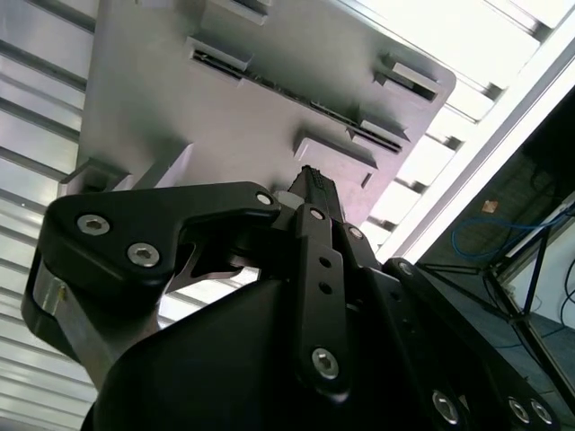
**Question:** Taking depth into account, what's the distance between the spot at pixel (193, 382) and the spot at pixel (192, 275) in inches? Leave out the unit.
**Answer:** 2.0

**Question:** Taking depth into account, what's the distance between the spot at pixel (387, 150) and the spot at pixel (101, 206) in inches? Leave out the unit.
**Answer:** 7.1

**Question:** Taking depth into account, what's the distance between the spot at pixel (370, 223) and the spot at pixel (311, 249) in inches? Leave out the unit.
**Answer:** 7.9

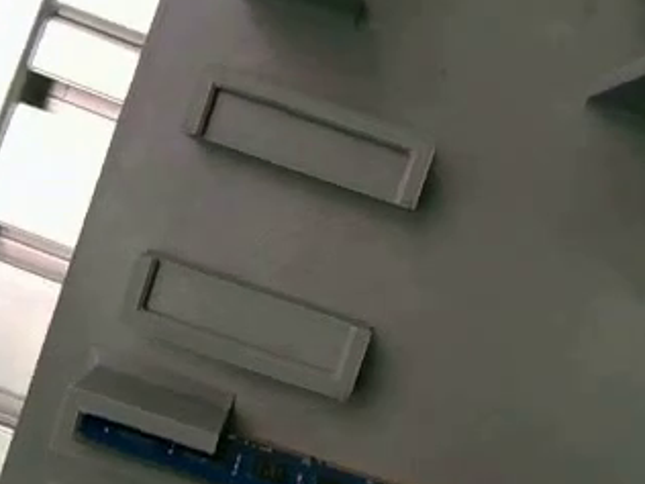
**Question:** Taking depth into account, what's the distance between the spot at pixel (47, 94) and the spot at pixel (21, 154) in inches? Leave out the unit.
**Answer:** 0.7

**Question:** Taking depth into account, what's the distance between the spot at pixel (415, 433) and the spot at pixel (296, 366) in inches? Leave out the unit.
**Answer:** 1.5

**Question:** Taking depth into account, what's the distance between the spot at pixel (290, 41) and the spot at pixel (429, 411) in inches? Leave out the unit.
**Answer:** 3.9

